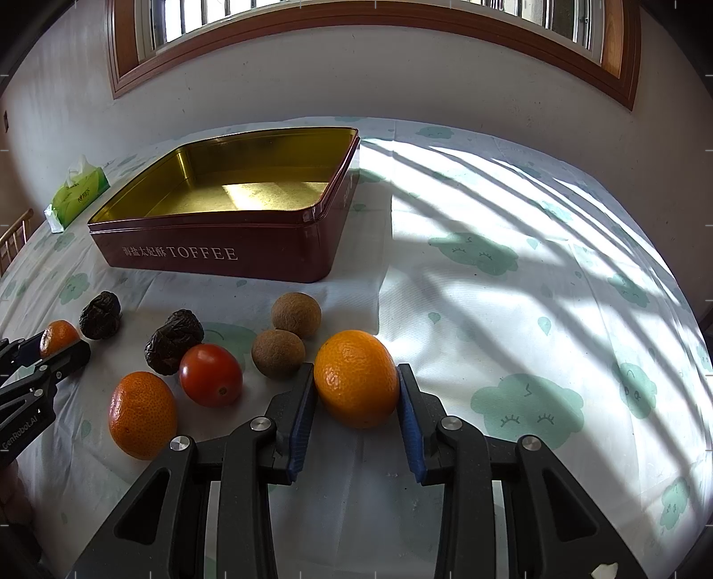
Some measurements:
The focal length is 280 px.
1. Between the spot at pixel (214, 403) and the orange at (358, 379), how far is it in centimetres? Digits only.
6.7
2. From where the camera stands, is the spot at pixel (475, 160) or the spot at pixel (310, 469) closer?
spot at pixel (310, 469)
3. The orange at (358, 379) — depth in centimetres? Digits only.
9.5
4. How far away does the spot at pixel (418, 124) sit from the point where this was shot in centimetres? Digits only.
40.7
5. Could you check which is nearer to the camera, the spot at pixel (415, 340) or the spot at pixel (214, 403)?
spot at pixel (214, 403)
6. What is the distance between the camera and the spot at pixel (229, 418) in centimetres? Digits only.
11.3
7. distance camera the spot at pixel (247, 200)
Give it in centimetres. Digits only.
23.9
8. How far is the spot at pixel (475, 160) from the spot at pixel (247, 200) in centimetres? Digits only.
30.4
